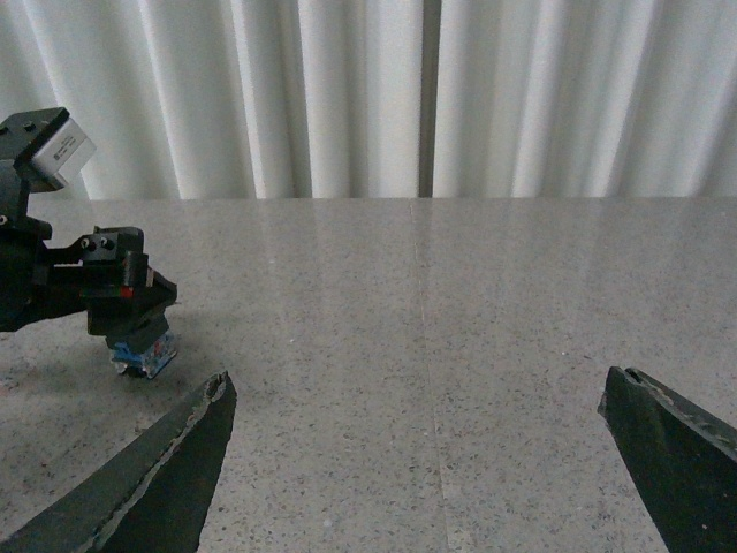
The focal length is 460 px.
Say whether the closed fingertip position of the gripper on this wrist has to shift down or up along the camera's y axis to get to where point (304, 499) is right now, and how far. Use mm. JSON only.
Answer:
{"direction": "down", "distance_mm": 98}

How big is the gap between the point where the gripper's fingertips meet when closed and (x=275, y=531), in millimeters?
182

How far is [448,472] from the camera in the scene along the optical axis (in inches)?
10.47

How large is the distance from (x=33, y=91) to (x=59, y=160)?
1.782 ft

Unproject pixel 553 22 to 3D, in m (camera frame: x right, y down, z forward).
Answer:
(0.227, -0.319, 0.559)

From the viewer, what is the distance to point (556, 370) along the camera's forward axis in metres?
0.342

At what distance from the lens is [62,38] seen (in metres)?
0.580

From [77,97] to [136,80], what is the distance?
0.079 metres

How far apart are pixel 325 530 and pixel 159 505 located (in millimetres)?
192

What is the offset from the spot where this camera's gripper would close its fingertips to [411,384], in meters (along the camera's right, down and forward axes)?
(0.023, 0.051, 0.231)

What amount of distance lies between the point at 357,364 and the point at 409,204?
0.349 metres

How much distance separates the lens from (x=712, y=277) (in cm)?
46.0

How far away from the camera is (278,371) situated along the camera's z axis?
13.55 inches

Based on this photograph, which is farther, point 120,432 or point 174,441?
point 120,432

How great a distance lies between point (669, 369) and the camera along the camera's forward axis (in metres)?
0.341

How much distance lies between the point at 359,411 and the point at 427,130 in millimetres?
467

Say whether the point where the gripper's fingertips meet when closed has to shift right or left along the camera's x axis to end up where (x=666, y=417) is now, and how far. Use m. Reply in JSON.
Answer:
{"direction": "right", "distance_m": 0.045}

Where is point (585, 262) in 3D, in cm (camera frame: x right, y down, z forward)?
(23.4, -2.1, 49.3)

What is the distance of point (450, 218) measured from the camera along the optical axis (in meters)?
0.600

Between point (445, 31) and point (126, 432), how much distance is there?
1.818 feet

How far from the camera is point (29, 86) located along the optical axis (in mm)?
649

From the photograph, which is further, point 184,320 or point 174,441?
point 184,320

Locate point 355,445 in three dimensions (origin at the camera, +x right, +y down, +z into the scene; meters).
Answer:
(-0.008, 0.101, 0.284)

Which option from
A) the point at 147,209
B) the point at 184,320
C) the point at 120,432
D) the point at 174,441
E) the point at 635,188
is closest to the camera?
the point at 174,441

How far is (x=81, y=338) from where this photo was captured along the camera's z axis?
38.3 centimetres

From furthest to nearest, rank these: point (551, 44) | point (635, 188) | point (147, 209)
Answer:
point (635, 188), point (147, 209), point (551, 44)

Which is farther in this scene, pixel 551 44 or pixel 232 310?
pixel 551 44
